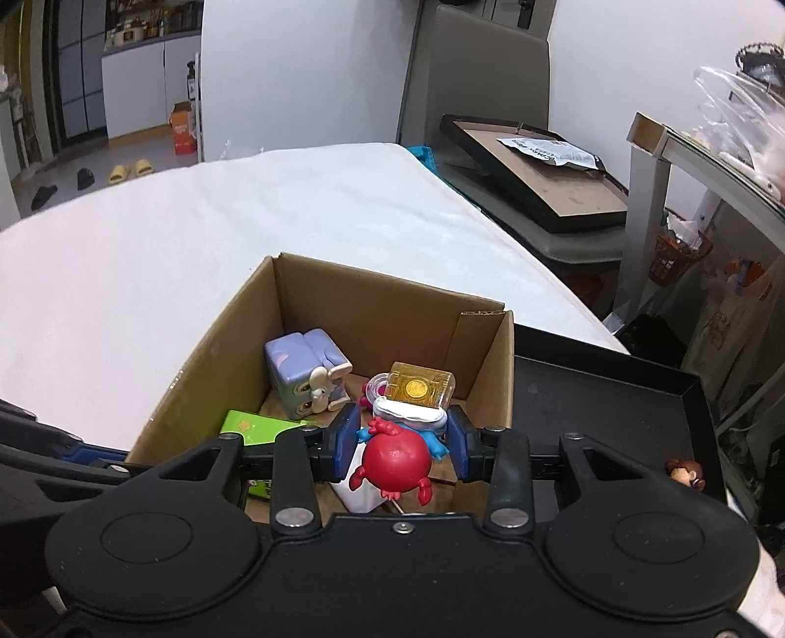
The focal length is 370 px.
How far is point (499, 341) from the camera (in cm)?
20.5
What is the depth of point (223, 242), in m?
0.380
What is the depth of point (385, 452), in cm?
11.5
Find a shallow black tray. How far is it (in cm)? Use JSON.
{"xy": [647, 411], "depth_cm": 28.4}
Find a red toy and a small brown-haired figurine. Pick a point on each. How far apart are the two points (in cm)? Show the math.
Red toy: pixel (396, 459), depth ≈ 11.4 cm
Small brown-haired figurine: pixel (688, 472), depth ≈ 20.8 cm
Offset in the image plane ≈ 24.1 cm
Depth offset = 20.8 − 11.4 = 9.4 cm
Distance = √(offset in the image plane² + depth offset²) = √(24.1² + 9.4²) = 25.9 cm
